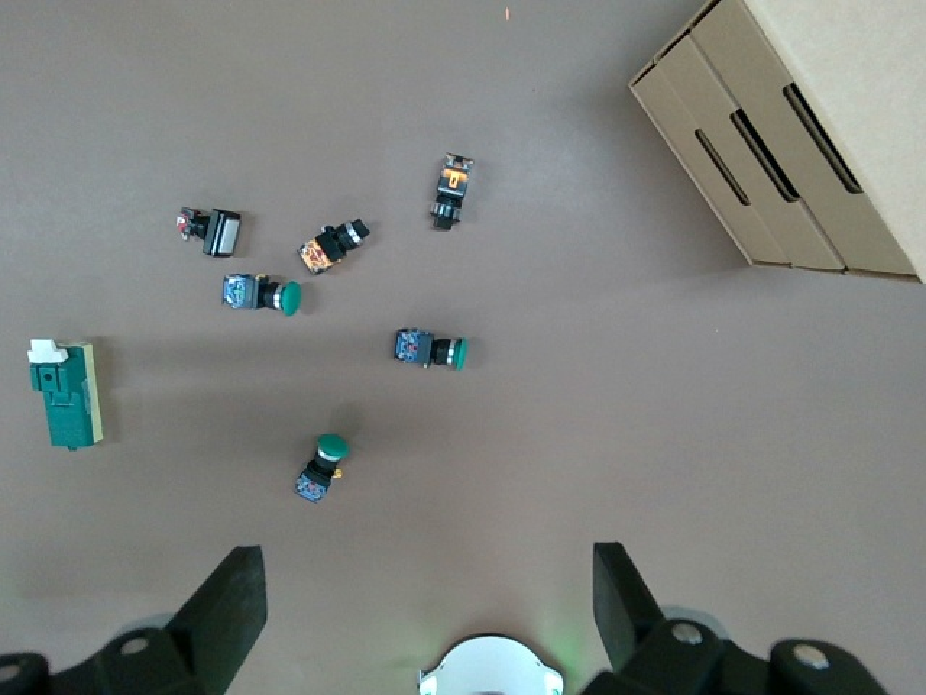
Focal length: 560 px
How much length does the load switch seen at column 65, row 394 have in centimetres? Tell me briefly. Answer: About 12.8cm.
Tell me the distance from the viewpoint to the load switch seen at column 65, row 394. Measure in centimetres. Answer in a sentence. Answer: It's roughly 63.2cm from the lens.
